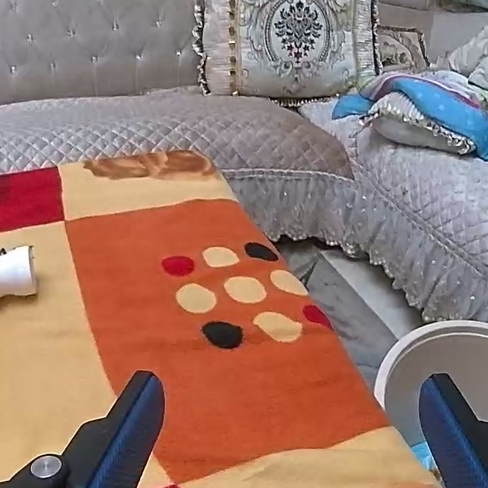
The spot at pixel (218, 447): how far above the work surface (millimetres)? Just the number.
0
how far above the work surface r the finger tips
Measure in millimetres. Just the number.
111
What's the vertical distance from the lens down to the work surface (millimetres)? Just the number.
213
